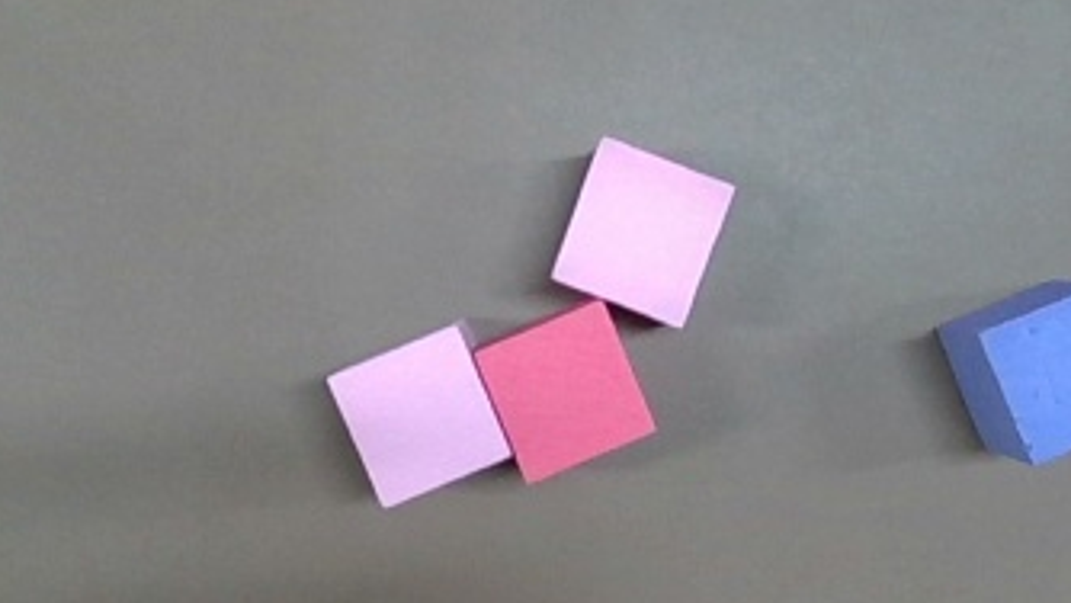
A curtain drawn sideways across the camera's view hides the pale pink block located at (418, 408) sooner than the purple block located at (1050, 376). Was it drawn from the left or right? left
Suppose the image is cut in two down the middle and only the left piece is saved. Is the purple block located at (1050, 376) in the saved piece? no
